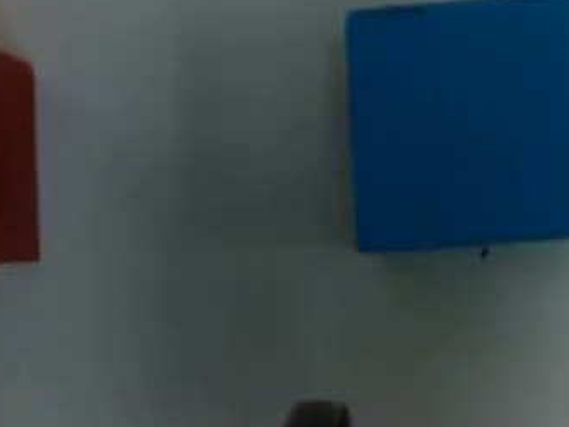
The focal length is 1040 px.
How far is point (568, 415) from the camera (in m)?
0.26
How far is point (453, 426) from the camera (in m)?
0.26
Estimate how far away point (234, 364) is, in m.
0.26
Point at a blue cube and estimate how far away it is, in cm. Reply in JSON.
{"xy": [472, 94], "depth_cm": 21.1}
